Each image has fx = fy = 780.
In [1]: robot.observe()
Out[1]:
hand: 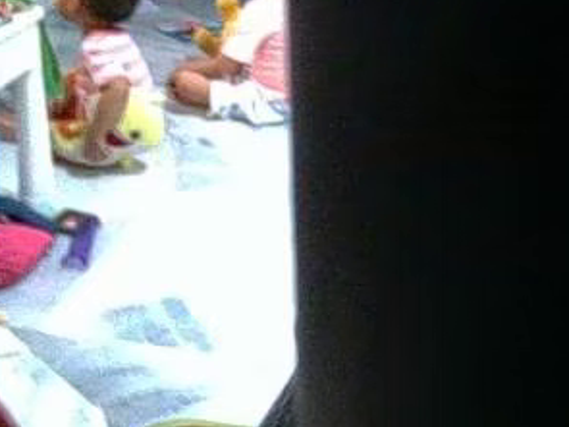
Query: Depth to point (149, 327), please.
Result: 1.34 m.
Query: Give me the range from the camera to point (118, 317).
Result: 1.36 m.
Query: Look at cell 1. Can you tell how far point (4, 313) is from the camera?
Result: 1.34 m.
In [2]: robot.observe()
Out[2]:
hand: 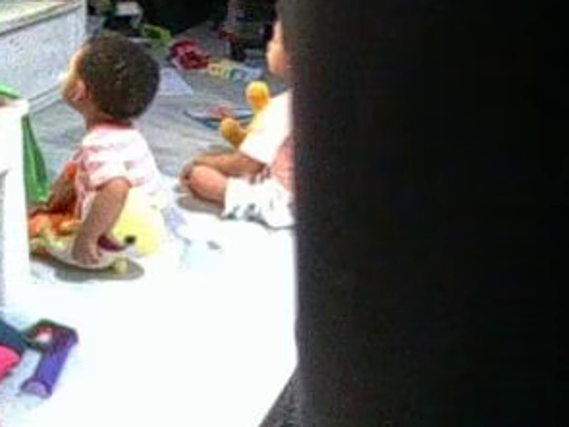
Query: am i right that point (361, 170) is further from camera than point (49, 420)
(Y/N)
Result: N.
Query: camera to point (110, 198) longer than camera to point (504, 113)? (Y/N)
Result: Y.
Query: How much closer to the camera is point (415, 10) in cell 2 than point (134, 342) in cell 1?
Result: 1.25 m.
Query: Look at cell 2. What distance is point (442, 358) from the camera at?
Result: 0.06 m.
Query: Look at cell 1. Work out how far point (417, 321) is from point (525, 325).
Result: 0.01 m.
